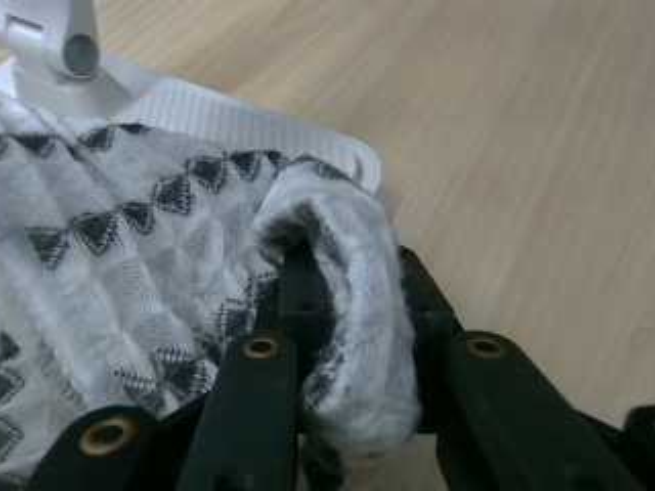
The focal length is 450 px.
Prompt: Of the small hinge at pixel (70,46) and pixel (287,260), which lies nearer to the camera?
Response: It looks like pixel (287,260) is nearer.

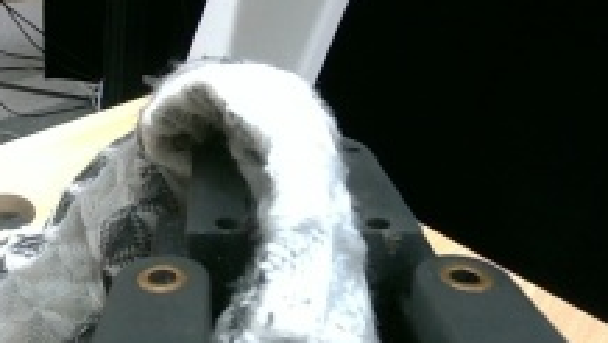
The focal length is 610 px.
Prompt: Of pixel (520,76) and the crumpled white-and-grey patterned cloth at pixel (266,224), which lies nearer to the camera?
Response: It looks like the crumpled white-and-grey patterned cloth at pixel (266,224) is nearer.

